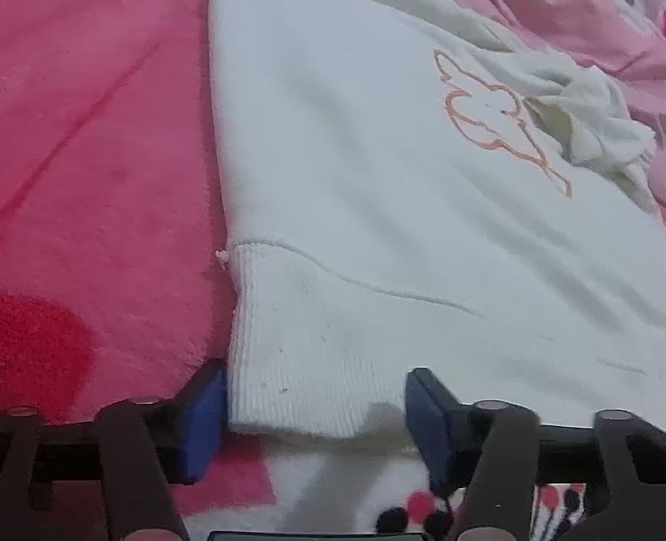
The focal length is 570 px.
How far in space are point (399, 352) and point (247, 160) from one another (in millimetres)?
86

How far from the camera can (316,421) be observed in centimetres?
15.1

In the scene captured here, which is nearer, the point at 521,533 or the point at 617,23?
the point at 521,533

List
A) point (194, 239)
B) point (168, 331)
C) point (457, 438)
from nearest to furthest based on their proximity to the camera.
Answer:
1. point (457, 438)
2. point (168, 331)
3. point (194, 239)

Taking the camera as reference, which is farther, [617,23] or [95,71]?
[617,23]

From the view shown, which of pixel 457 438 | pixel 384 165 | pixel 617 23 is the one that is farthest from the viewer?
pixel 617 23

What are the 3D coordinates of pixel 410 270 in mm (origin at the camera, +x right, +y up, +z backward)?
(29, 0, -214)

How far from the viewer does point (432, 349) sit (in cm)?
19.2

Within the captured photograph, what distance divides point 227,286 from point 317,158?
0.082 metres

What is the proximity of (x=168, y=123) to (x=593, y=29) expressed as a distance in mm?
678

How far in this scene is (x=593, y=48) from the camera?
0.671 meters

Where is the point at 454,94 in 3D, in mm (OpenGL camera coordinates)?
(96, 137, -424)

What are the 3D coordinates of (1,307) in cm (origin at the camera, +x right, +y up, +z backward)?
(-8.5, -1.0, -12.7)

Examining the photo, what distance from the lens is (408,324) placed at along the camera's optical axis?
0.636 ft

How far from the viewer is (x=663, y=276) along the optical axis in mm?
421

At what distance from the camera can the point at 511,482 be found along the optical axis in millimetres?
76

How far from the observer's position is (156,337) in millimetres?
148

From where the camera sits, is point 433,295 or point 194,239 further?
point 433,295

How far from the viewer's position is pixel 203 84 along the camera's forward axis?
9.36 inches

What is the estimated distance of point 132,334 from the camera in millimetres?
145

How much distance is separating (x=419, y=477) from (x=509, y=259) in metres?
0.137

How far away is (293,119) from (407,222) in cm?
6.7

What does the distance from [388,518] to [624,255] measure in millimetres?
331
